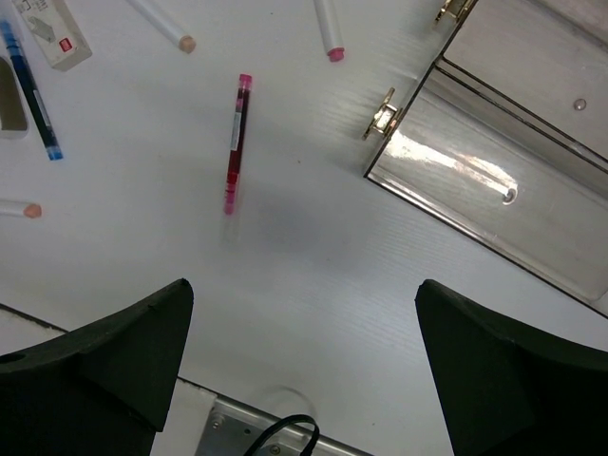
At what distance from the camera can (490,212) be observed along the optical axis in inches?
11.63

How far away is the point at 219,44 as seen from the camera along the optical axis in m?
0.288

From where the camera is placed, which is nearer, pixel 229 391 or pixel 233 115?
pixel 233 115

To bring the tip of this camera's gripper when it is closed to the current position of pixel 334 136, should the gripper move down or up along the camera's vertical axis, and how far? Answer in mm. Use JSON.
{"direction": "up", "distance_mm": 98}

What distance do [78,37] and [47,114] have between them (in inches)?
2.85

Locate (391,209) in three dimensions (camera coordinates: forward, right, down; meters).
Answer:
(0.304, 0.066, -0.019)

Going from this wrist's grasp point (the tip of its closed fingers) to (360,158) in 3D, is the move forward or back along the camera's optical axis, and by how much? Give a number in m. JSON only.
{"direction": "forward", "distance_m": 0.148}

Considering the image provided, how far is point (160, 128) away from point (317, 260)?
172 millimetres

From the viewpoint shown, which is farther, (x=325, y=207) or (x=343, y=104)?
(x=325, y=207)

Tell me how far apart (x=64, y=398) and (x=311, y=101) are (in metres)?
0.263

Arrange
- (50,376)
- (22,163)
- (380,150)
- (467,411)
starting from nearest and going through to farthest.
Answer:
(50,376) < (467,411) < (380,150) < (22,163)

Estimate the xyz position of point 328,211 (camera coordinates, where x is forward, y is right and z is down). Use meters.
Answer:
(0.310, 0.014, -0.018)

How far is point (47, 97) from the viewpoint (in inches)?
12.31

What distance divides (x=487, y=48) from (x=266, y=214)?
0.209 meters

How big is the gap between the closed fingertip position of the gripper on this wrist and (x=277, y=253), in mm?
177

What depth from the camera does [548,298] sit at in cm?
30.9

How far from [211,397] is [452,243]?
268mm

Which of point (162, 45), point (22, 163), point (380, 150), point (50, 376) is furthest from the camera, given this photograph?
point (22, 163)

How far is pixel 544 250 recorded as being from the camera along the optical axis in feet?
0.977

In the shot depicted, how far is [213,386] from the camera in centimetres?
36.2

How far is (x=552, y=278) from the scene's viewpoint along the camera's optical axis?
0.303m

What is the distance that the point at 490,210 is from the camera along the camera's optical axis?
0.295m

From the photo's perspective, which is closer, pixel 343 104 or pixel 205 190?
pixel 343 104

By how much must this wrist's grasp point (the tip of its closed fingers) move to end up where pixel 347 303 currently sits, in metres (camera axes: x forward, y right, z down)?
(0.179, 0.035, 0.041)

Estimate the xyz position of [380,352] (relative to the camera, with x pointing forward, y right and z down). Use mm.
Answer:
(335, 63, 108)

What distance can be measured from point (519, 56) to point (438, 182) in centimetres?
10.5

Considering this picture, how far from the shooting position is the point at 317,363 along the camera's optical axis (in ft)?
1.130
